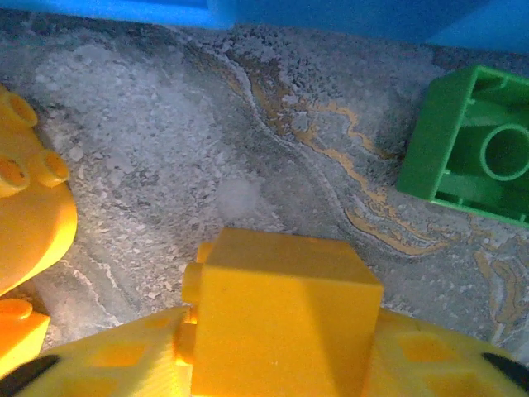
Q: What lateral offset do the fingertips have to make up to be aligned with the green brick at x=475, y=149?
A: Right: 4.8 cm.
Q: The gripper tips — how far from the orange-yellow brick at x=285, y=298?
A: ~2.7 cm.
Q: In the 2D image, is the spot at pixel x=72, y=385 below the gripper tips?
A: Yes.
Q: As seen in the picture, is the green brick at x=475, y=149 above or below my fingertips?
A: Above.
